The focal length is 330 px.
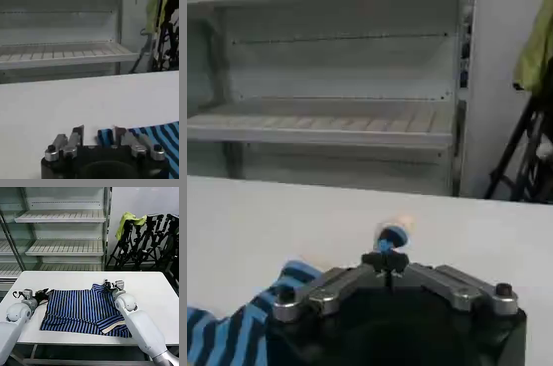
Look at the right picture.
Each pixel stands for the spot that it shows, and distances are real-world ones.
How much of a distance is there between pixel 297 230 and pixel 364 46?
930 mm

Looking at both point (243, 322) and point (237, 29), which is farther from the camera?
point (237, 29)

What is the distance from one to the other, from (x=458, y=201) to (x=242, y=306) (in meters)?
0.251

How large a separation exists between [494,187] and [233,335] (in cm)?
108.9

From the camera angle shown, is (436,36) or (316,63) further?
(316,63)

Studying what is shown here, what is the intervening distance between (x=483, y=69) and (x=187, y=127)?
992 mm

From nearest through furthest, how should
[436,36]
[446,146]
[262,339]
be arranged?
[262,339], [446,146], [436,36]

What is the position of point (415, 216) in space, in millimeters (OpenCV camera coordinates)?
(49, 36, 356)

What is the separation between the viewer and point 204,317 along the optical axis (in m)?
0.241

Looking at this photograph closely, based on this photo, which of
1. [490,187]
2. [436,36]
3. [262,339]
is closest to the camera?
[262,339]

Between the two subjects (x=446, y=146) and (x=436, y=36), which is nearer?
(x=446, y=146)

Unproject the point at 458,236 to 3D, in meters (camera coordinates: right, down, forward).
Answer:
(0.086, 0.052, 0.318)

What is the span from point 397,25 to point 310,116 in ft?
1.335

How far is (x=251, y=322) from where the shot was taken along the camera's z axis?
0.744ft

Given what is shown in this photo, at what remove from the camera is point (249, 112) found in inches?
44.69

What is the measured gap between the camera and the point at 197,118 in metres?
1.127

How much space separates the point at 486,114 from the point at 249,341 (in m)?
1.160

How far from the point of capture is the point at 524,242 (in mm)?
304

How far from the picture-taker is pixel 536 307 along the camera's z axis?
0.762 ft

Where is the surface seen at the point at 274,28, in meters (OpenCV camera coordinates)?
(-0.341, -0.550, 1.184)

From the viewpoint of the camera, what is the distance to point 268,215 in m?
0.374

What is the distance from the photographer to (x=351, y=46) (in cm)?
113.2

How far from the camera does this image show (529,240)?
1.001 feet
